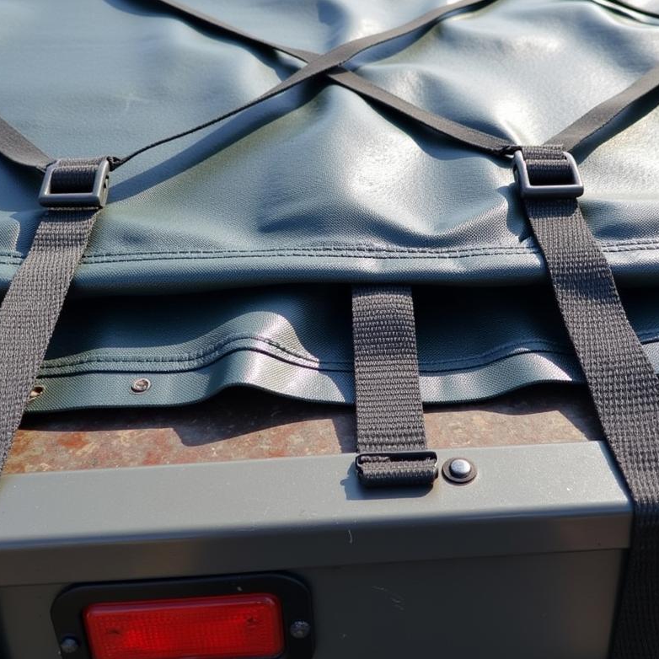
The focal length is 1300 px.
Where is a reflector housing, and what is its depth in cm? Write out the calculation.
Pixel: (184, 629)
Endpoints: (88, 635), (281, 624)
Size in the image = √((281 - 88)² + (635 - 624)²) = 193 px
Physical size ≈ 10.5 cm
Depth = focal length × physical size / size in the image = 1300 × 10.5 / 193 = 70.7 cm
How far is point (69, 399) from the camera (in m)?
0.780
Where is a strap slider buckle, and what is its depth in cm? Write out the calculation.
Pixel: (550, 188)
Endpoints: (516, 175), (584, 185)
Size in the image = √((584 - 516)² + (185 - 175)²) = 69 px
Physical size ≈ 4.7 cm
Depth = focal length × physical size / size in the image = 1300 × 4.7 / 69 = 88.6 cm
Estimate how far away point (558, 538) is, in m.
0.690
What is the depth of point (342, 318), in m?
0.840
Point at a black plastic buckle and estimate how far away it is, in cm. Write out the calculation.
Pixel: (390, 463)
Endpoints: (356, 468), (437, 466)
Size in the image = √((437 - 356)² + (468 - 466)²) = 81 px
Physical size ≈ 4.4 cm
Depth = focal length × physical size / size in the image = 1300 × 4.4 / 81 = 70.6 cm
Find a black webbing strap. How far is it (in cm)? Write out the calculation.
Pixel: (388, 389)
Endpoints: (377, 286), (396, 484)
Size in the image = √((396 - 377)² + (484 - 286)²) = 199 px
Physical size ≈ 11.7 cm
Depth = focal length × physical size / size in the image = 1300 × 11.7 / 199 = 76.4 cm
